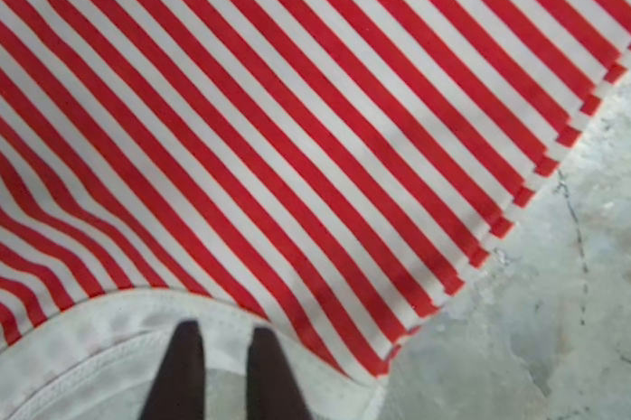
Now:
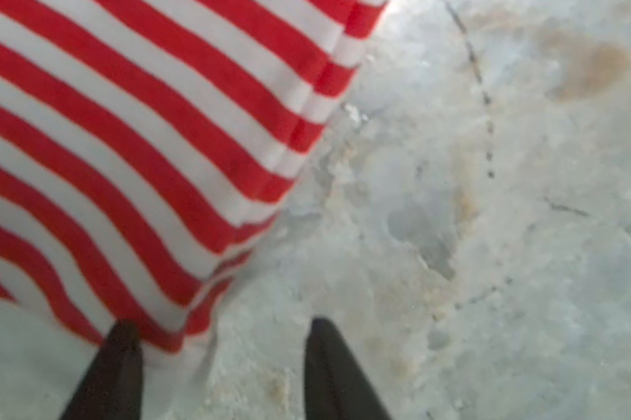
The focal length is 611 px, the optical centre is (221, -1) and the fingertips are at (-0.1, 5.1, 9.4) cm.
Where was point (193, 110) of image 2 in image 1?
[414, 225]
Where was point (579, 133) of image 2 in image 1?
out of view
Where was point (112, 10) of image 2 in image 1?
[379, 155]
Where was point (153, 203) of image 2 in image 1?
[378, 278]
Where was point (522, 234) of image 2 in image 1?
[599, 374]
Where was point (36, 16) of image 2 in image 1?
[335, 147]
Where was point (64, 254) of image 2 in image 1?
[312, 298]
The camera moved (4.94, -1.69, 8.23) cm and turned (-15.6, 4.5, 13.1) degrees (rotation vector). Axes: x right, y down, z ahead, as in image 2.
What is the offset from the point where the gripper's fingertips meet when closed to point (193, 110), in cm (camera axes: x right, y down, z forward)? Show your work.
In image 1: (414, 225)
Lens distortion: small
Corrected for the turn = (414, 225) rotated by (15.6, -4.5, -13.1) degrees = (379, 8)
Parallax in x = 379 − 193 = 186 px
Pixels from centre = 379 − 221 = 158 px
Depth = (focal length × move right − pixels from centre × move ahead) / parallax = (611 × 4.94 − 158 × 8.23) / 186 = (3018.34 − 1300.34) / 186 = 1718 / 186 = 9.2 cm
Right of the camera = (x − centre x) × depth / focal length = (193 − 221) × 9.2 / 611 = -0.4 cm
Down from the camera = (y − centre y) × depth / focal length = (110 − (-1)) × 9.2 / 611 = 1.7 cm
From the fingertips = (right, down, depth) − fingertips = (-0.4, 1.7, 9.2) − (-0.1, 5.1, 9.4) = (-0.3, -3.4, -0.2) cm
Between the fingers? no
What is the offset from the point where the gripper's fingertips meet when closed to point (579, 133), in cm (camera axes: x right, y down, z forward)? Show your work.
In image 1: out of view, so can't triangulate
Estimated depth ≈ 10.3 cm
Right of the camera ≈ 6.1 cm
Down from the camera ≈ 2.1 cm
From the fingertips = (right, down, depth) − fingertips = (6.1, 2.1, 10.3) − (-0.1, 5.1, 9.4) = (6.2, -3.0, 0.9) cm
Between the fingers? no
